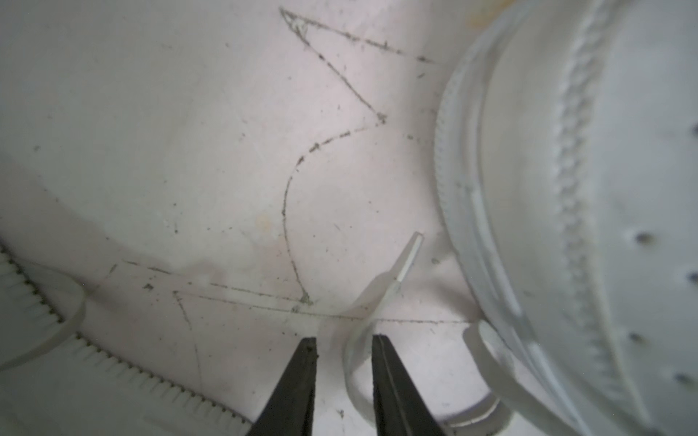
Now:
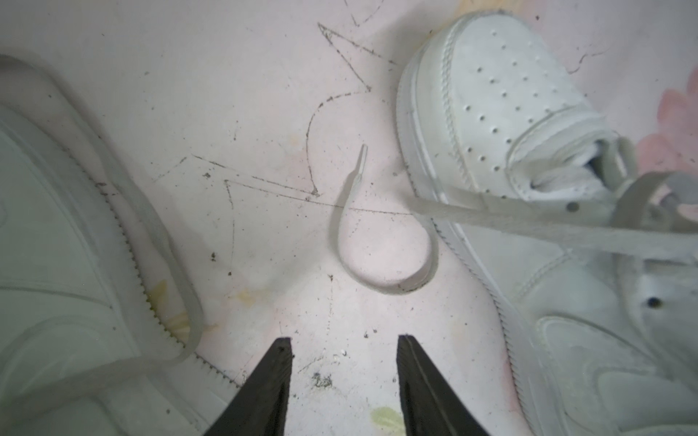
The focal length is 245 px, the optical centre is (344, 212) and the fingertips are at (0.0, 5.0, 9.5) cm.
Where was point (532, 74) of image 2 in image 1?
out of view
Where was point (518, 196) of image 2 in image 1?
out of view
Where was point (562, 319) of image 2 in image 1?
out of view
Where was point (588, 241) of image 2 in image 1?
out of view
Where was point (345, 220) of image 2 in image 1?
[358, 339]
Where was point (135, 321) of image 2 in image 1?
out of view
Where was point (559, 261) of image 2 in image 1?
out of view
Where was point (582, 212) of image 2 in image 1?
out of view
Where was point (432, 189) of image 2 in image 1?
[511, 327]
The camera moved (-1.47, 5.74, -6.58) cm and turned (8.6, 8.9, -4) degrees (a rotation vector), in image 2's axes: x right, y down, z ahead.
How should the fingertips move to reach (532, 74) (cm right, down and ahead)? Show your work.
In image 1: out of view, so can't triangulate
Depth ~ 10.8 cm
Right of the camera ~ 8.3 cm
Down from the camera ~ -5.7 cm
From the fingertips = (right, down, depth) - fingertips = (8.3, -5.7, 10.8) - (0.0, 5.0, 9.5) = (8.3, -10.7, 1.3) cm
Between the fingers? no
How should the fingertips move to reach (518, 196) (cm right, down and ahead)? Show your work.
In image 1: out of view, so can't triangulate
Depth ~ 10.1 cm
Right of the camera = (x - centre x) * depth / focal length = (518 - 344) * 10.1 / 245 = 7.2 cm
Down from the camera = (y - centre y) * depth / focal length = (196 - 212) * 10.1 / 245 = -0.7 cm
From the fingertips = (right, down, depth) - fingertips = (7.2, -0.7, 10.1) - (0.0, 5.0, 9.5) = (7.2, -5.7, 0.6) cm
Between the fingers? no
